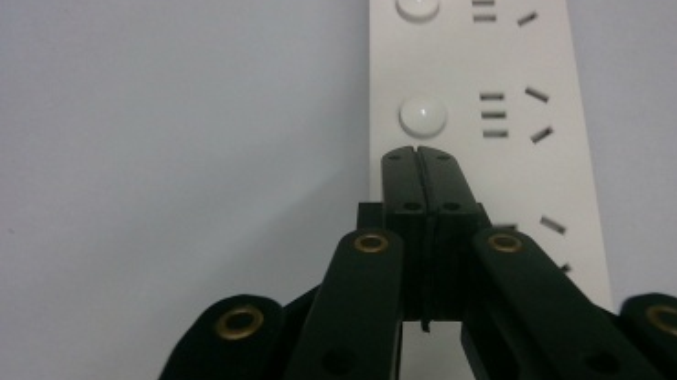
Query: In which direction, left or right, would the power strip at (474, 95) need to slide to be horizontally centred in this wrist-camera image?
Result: left
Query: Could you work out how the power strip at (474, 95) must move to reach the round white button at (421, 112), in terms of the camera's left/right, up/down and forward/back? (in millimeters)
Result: left 17, down 6 and back 3
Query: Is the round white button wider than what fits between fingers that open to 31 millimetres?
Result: no
